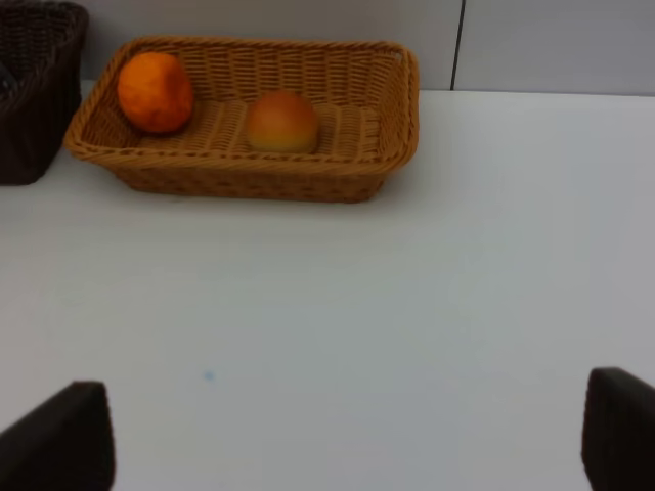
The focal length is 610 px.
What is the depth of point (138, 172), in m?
0.52
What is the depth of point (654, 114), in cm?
61.9
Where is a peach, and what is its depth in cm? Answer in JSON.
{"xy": [281, 122], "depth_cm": 54.3}
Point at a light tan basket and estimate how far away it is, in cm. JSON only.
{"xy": [236, 174], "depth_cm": 50.6}
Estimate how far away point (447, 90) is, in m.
0.66
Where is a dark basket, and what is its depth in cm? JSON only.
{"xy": [31, 92], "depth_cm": 52.1}
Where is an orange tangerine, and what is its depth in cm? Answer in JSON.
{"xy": [155, 92], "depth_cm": 56.4}
